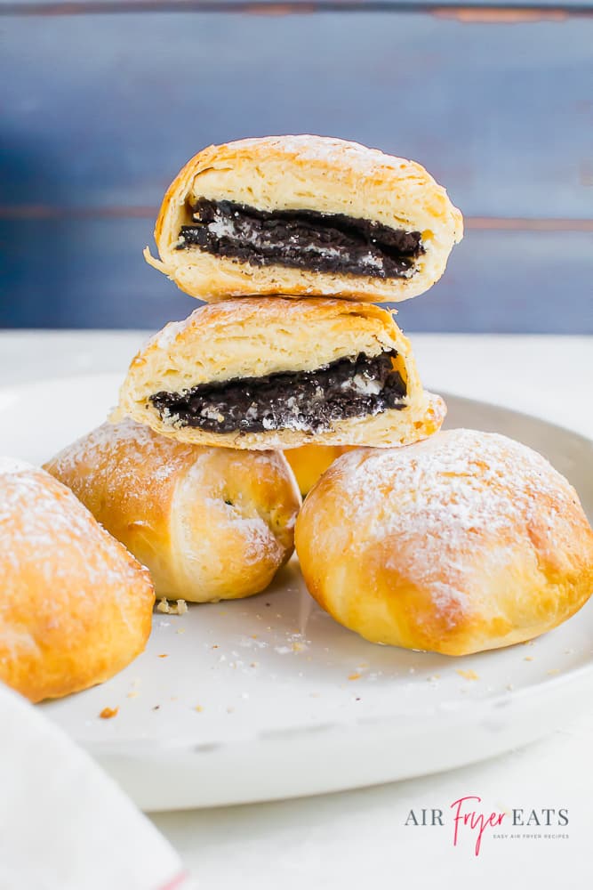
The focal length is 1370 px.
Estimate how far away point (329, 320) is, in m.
0.25
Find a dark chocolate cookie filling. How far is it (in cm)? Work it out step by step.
Location: (289, 397)
Edges: (159, 413), (404, 383)
Apparent size = √((404 - 159)² + (413 - 383)²) = 247 px
Actual size ≈ 4.7 cm
Depth = focal length × actual size / apparent size = 1370 × 4.7 / 247 = 26.1 cm
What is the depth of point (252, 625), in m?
0.24
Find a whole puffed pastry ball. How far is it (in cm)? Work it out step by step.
Location: (186, 508)
Edges: (60, 453), (291, 553)
Apparent size = √((291 - 60)² + (553 - 453)²) = 252 px
Actual size ≈ 4.6 cm
Depth = focal length × actual size / apparent size = 1370 × 4.6 / 252 = 25.0 cm
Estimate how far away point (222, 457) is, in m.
0.26
